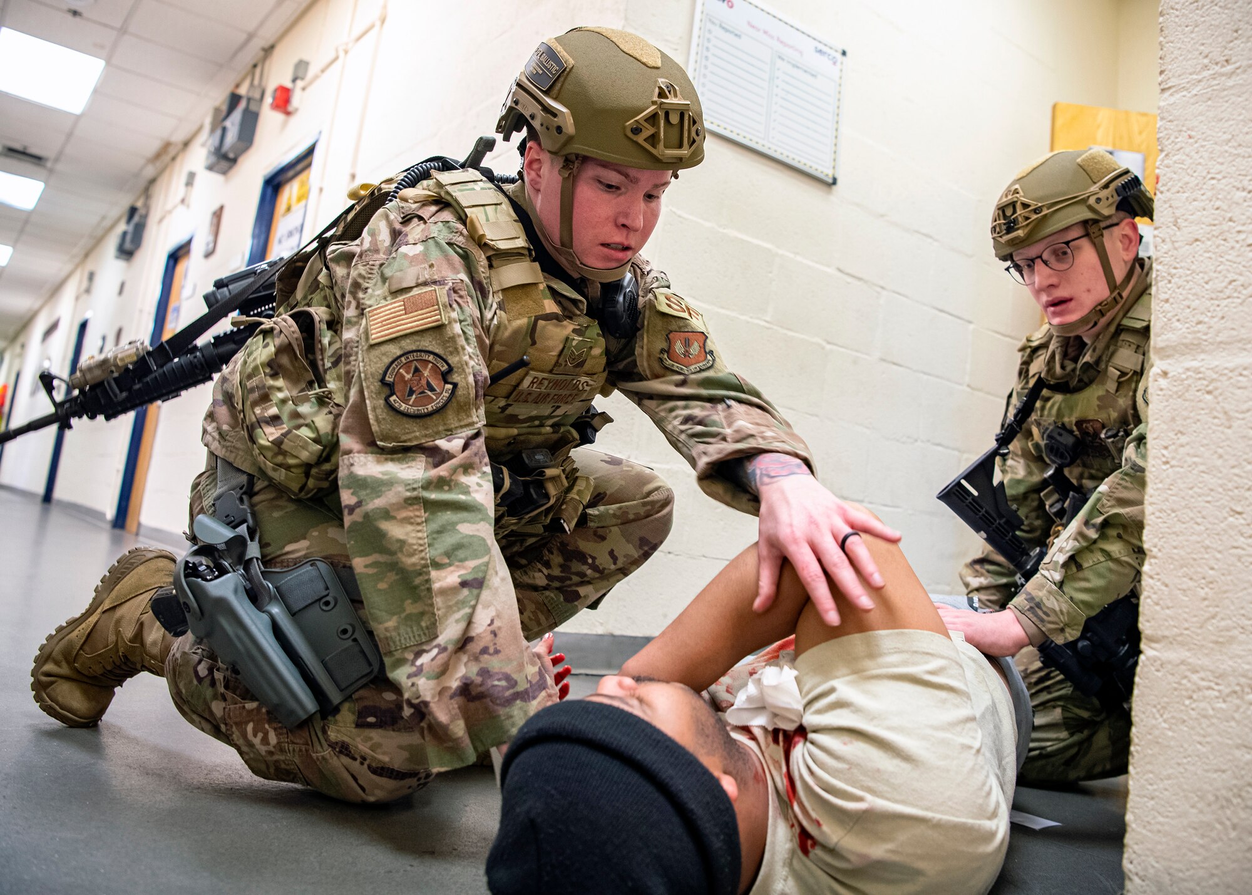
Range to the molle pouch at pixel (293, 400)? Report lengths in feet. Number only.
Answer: 3.7
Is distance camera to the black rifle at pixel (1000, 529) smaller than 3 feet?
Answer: No.
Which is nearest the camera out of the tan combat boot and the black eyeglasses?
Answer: tan combat boot
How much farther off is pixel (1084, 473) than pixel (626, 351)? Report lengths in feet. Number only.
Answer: 0.9
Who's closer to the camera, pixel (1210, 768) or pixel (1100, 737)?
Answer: pixel (1210, 768)
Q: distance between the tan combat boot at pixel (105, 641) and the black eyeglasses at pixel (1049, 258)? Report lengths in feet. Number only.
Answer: 4.6
